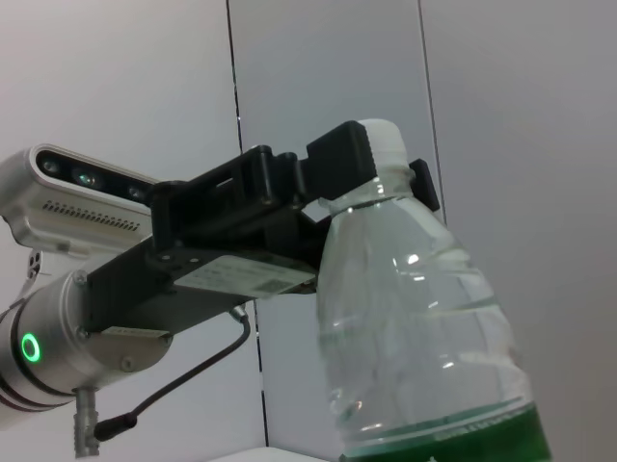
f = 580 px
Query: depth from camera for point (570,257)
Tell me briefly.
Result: The depth at point (570,257) is 50.8 cm.
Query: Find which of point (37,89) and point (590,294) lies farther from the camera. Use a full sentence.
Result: Depth comparison of point (37,89) and point (590,294): the farther is point (37,89).
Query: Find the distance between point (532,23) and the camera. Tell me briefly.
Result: Point (532,23) has a depth from the camera of 53.0 cm.
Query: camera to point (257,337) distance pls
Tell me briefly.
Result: Point (257,337) has a depth from the camera of 92.1 cm.
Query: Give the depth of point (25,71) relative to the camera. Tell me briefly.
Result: The z-distance from the camera to point (25,71) is 76.3 cm.
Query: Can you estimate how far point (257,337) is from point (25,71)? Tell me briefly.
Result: Between point (25,71) and point (257,337), the distance is 49.6 cm.
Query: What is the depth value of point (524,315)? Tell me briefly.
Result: Along the camera's viewing axis, point (524,315) is 54.5 cm out.
